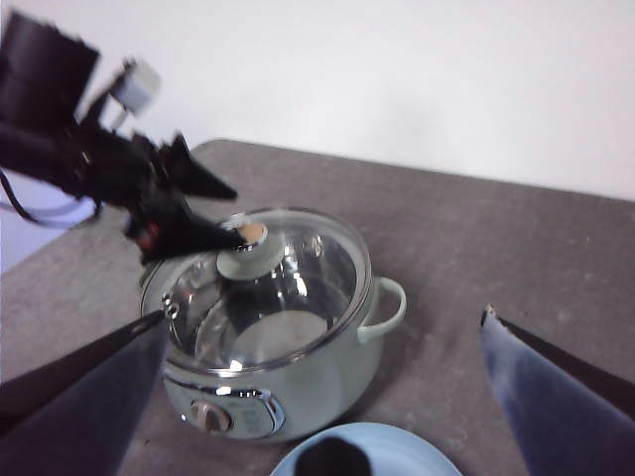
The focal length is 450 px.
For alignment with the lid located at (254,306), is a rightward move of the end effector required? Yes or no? No
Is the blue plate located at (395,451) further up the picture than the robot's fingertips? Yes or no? No.
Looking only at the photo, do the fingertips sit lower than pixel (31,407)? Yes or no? No.
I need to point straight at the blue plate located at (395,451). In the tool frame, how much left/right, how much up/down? You'd move 6.7 centimeters right and 27.4 centimeters down.
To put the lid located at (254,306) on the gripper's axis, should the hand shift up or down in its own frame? Move down.
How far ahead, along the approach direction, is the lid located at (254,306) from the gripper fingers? Close to 38.0 centimeters.
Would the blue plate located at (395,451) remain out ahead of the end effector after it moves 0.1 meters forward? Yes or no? Yes
